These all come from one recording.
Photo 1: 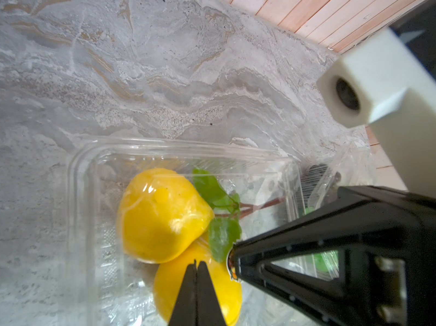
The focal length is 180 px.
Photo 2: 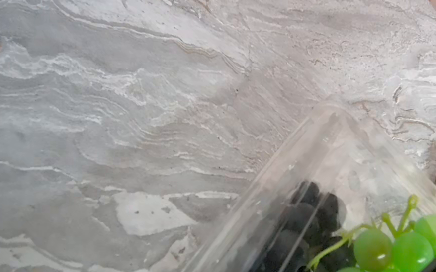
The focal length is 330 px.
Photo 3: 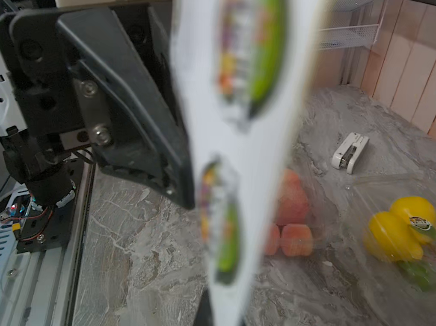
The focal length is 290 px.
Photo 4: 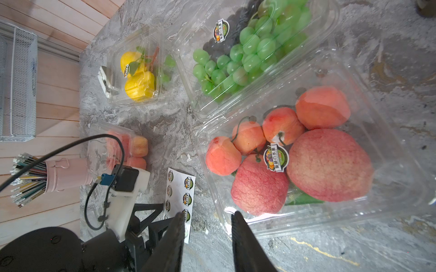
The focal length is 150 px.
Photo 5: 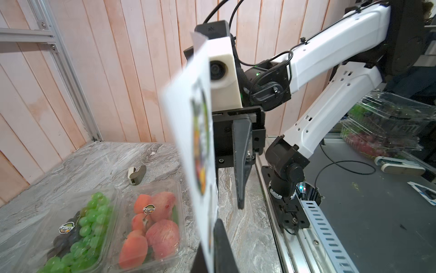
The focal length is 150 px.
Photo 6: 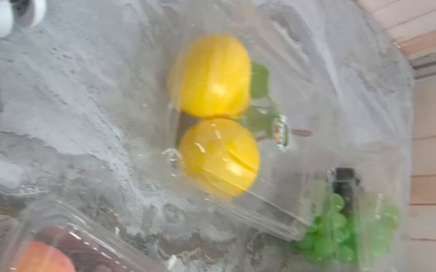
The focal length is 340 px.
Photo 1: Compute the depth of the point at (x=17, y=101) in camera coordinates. 4.3in
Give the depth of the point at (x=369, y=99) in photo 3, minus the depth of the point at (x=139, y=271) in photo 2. 24.1in
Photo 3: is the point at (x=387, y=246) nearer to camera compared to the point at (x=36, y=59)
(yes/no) no
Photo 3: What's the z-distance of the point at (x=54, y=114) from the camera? 5.2in
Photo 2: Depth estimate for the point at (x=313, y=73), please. 9.8in
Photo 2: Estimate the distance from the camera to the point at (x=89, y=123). 7.0in
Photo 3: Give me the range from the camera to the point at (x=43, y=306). 14.9in
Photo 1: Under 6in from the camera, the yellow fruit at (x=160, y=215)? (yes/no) yes
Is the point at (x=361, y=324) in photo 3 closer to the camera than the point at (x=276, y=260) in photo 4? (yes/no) no
